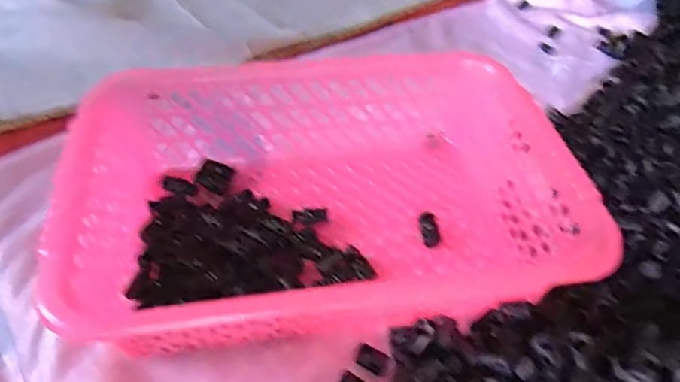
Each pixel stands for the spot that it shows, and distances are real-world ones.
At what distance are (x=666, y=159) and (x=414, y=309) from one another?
0.23m

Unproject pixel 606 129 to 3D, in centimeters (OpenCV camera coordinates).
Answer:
(22.3, -5.1, 47.5)

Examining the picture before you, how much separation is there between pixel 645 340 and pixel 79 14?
55.1 centimetres

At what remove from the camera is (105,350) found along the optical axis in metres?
0.33

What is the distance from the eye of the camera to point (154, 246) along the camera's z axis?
0.37m

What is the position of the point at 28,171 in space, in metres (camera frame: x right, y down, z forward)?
(-0.233, -0.015, 0.426)

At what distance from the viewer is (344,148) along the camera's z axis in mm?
456

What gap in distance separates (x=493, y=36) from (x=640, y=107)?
0.653 feet

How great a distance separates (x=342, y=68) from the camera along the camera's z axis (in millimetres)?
427

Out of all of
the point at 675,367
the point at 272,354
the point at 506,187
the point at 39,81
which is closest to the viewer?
the point at 675,367

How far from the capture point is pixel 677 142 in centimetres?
43.1

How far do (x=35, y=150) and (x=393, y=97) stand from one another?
28.1 cm

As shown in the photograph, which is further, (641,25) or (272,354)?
(641,25)

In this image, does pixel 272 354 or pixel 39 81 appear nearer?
pixel 272 354

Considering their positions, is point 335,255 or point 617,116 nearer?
point 335,255

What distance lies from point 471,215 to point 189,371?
0.22 m

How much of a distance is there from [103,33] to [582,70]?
19.02 inches

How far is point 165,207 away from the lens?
1.326 ft

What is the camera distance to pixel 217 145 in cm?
44.1

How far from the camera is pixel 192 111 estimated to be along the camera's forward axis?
42.1cm

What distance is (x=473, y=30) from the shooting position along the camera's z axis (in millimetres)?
635

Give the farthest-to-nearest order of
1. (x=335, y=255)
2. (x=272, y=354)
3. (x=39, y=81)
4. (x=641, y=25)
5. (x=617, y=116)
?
(x=641, y=25)
(x=39, y=81)
(x=617, y=116)
(x=335, y=255)
(x=272, y=354)

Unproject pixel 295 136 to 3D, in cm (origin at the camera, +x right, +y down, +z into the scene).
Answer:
(-3.5, -4.3, 44.7)
